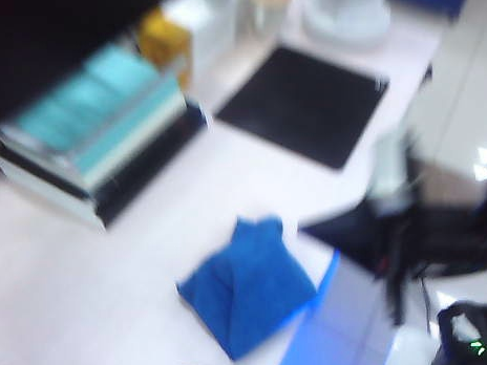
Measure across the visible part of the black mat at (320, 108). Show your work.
Physical size ~ 26.3 cm
Edge pixels: (249, 78), (366, 127)
Size in the image = sqrt((366 - 249)**2 + (127 - 78)**2) = 127 px
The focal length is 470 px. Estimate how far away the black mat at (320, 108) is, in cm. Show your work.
Distance from the camera = focal length * physical size / size in the image = 470 * 26.3 / 127 = 97.3 cm
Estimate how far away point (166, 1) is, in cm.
81.2
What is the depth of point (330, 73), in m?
1.032
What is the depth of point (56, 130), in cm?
72.6
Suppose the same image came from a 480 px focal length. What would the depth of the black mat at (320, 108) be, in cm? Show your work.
Distance from the camera = focal length * physical size / size in the image = 480 * 26.3 / 127 = 99.4 cm
